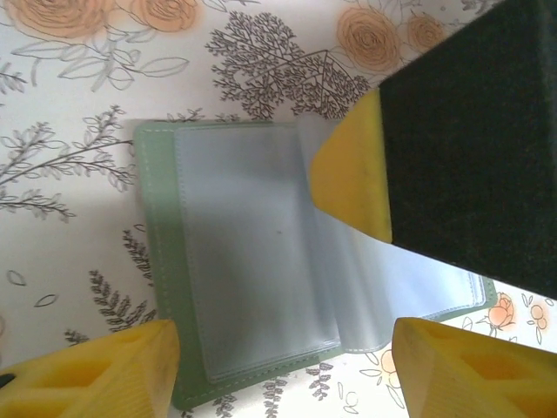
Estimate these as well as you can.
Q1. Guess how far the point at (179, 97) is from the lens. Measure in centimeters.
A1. Maybe 14.5 cm.

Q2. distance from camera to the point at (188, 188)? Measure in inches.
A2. Maybe 5.4 in.

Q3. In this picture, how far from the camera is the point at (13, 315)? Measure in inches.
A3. Estimated at 4.4 in.

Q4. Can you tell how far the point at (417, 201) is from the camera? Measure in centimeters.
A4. Somewhere near 7.0 cm.

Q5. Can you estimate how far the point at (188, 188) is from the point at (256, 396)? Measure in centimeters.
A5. The distance is about 8.6 cm.

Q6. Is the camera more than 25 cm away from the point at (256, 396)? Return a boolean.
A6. false

